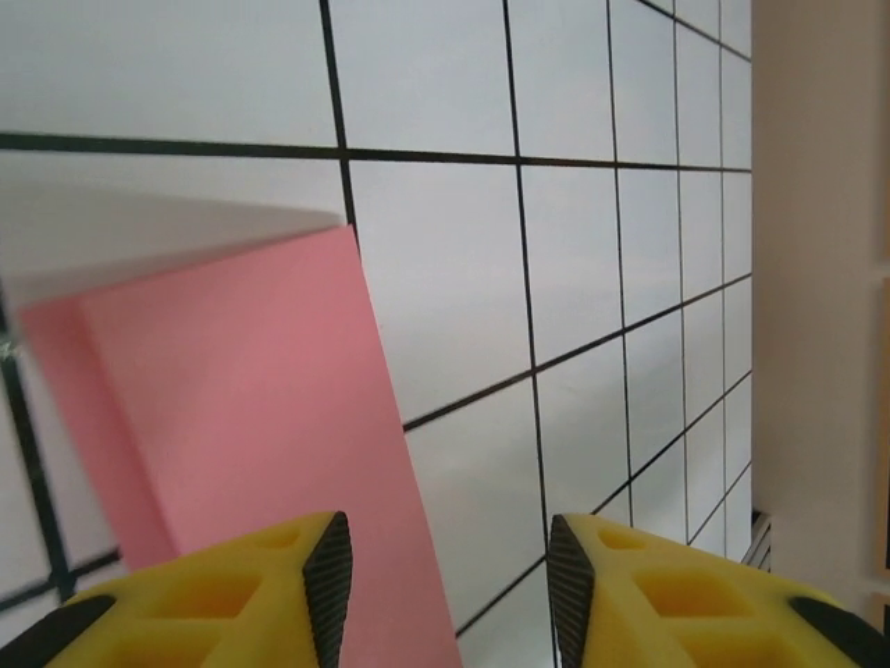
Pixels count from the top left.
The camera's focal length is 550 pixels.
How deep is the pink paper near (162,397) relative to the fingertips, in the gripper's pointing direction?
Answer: 0.042 m or so.
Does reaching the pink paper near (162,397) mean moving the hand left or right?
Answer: Left, that's it.
